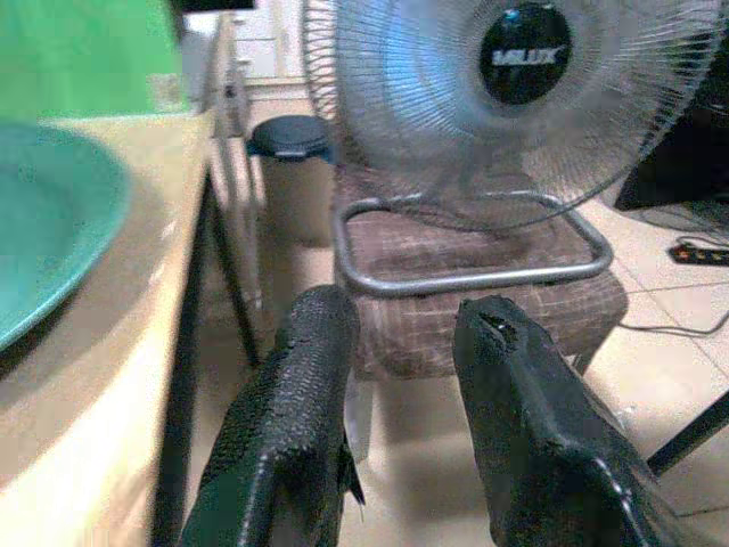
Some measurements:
Input: How far does the camera sit from the point at (x=550, y=107)?
Output: 0.477m
Input: How far away from the viewer does the point at (x=355, y=48) sit?
Output: 0.468m
Input: From where the camera sits, does the point at (x=320, y=307) lie nearer than the point at (x=141, y=162)? (yes/no)
Output: yes
Input: What's the camera's distance to the point at (x=41, y=74)?
Output: 0.308m
Input: how far away is the point at (x=517, y=31) from the camera in this shot
Output: 0.437m
Input: Let me know the depth of the point at (x=529, y=101).
Output: 0.472m
